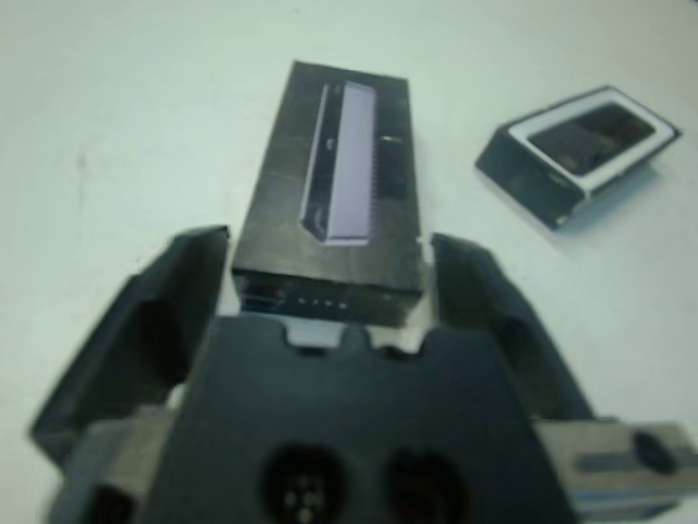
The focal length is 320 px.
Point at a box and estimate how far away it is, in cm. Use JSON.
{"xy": [328, 250], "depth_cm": 8.9}
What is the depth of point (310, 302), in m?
0.094
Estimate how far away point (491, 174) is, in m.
0.150
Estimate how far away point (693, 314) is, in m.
0.122
